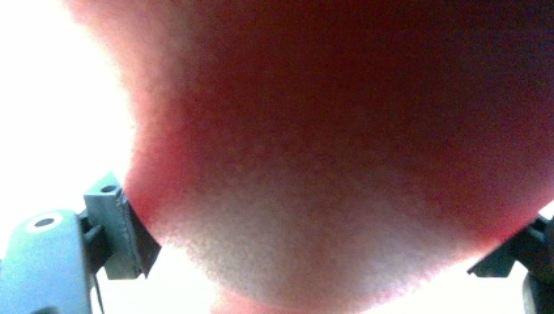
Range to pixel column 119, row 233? around 7.2 cm
